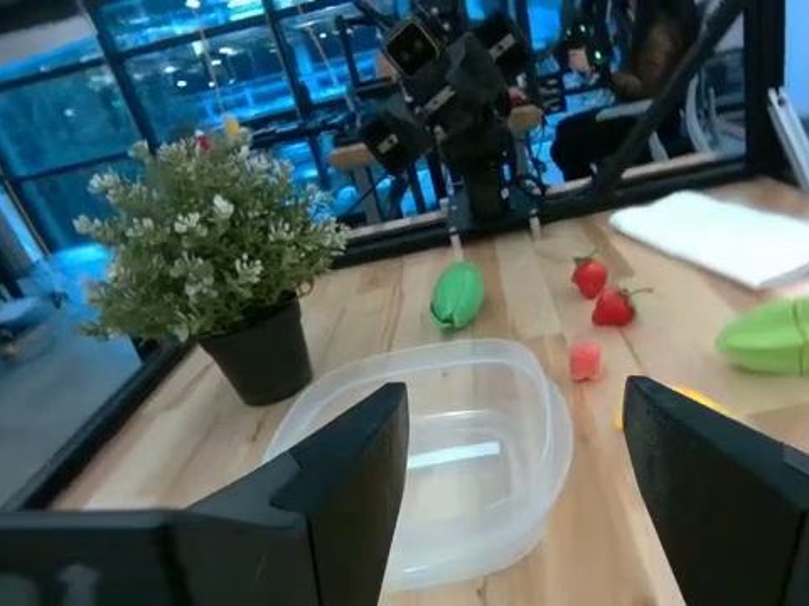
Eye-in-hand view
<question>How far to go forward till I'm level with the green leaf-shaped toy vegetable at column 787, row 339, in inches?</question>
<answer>8.5 inches.</answer>
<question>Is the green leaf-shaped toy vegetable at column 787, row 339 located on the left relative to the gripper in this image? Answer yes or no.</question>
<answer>No.</answer>
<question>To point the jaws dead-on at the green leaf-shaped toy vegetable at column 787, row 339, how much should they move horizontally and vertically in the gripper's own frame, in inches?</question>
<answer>Right 7.6 inches, down 3.1 inches.</answer>
